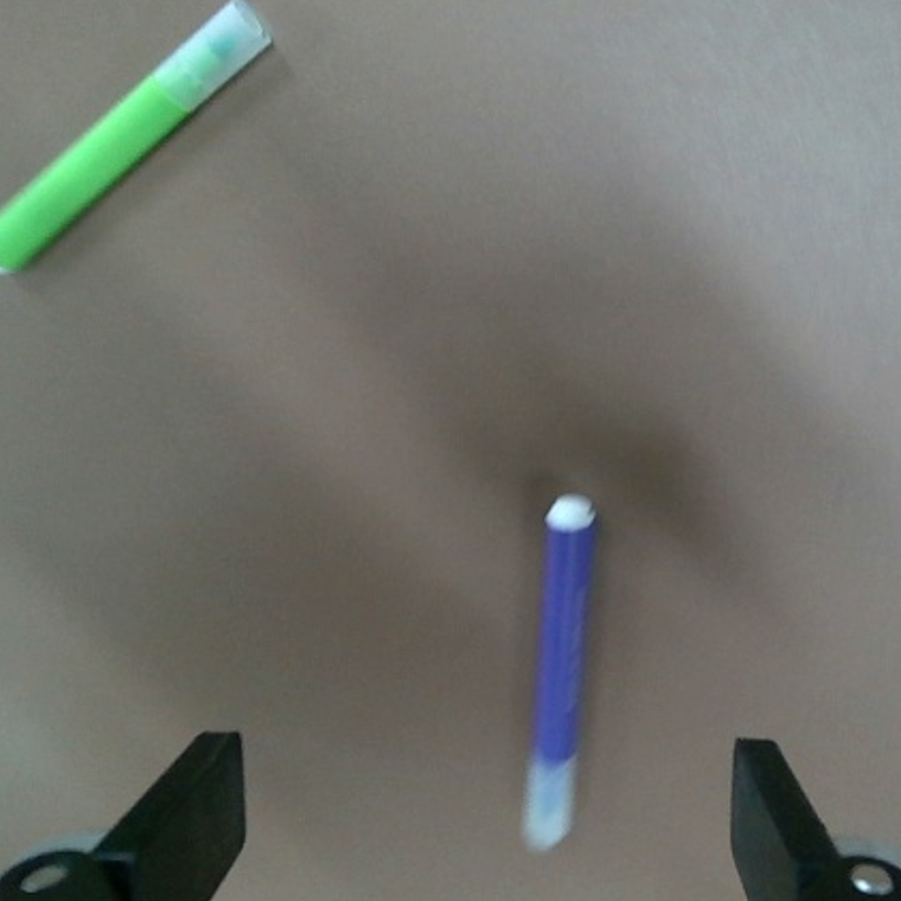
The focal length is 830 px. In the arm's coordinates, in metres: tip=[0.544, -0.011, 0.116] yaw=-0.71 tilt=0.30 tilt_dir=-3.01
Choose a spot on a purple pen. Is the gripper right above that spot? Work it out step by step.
Purple pen: at (571, 519)
Going straight down, the gripper lands at: (580, 528)
Gap right in the picture ≈ -0.003 m
Gap up in the picture ≈ 0.002 m
Picture right, in the arm's axes = (cos(yaw), sin(yaw)) = (cos(-0.71), sin(-0.71)) = (0.758, -0.652)
Picture up, in the arm's axes = (-sin(yaw), cos(yaw)) = (0.652, 0.758)
Move = gap right * picture right + gap up * picture up = -0.003 * (0.758, -0.652) + 0.002 * (0.652, 0.758) = (-0.001, 0.003) m
New position = tip + move = (0.544, -0.011) + (-0.001, 0.003) = (0.543, -0.008) m
Length of the move = sqrt((-0.001)^2 + 0.003^2) = 0.003 m
Lined up (within 0.02 m)? 0.003 < 0.02, so yes
